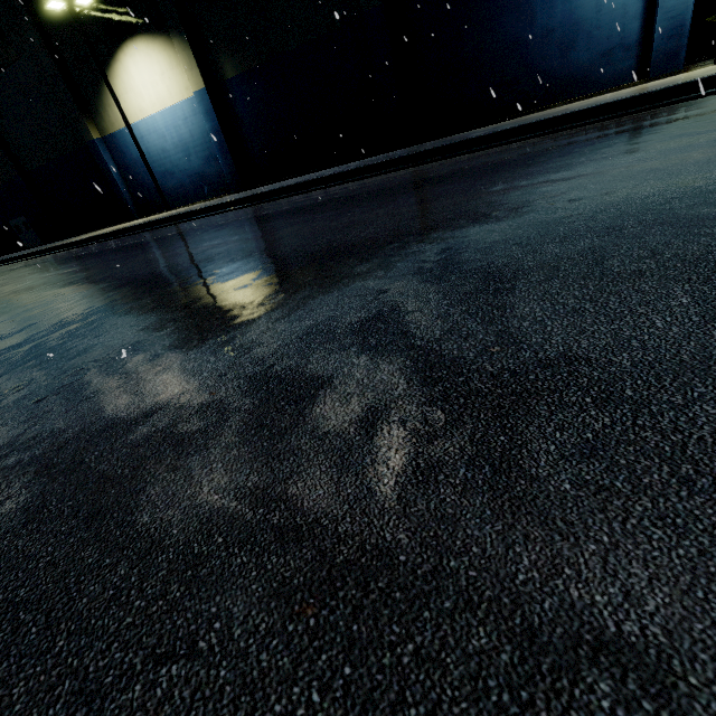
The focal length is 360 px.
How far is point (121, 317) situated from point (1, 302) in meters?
4.86

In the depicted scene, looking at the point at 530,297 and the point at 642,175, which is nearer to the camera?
the point at 530,297

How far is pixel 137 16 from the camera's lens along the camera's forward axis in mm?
18484

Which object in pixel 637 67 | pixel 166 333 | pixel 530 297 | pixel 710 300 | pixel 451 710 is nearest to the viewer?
pixel 451 710

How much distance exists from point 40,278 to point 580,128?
11779mm

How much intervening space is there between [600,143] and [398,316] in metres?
5.01

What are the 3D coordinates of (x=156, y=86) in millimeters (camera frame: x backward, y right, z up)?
(-20172, -11378, 15286)

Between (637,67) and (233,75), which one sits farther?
(233,75)

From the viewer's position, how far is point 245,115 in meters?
19.2

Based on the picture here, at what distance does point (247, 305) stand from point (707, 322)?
2311 millimetres

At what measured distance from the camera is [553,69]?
45.8 ft

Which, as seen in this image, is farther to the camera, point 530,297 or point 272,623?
point 530,297

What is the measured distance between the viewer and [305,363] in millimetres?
1562

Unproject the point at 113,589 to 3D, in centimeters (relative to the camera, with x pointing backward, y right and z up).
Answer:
(-84, -58, -54)

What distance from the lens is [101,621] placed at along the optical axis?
0.78 metres

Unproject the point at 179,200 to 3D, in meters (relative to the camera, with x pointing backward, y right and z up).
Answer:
(-23.91, -11.92, 10.50)

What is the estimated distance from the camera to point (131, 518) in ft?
3.36

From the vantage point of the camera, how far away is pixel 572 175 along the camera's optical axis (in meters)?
3.51

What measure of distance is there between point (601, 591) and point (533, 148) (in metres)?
7.27

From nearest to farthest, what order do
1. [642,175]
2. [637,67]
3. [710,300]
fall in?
[710,300], [642,175], [637,67]

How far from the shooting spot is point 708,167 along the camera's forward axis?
259 cm

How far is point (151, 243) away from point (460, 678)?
10.0m

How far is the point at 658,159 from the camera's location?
3.18 m
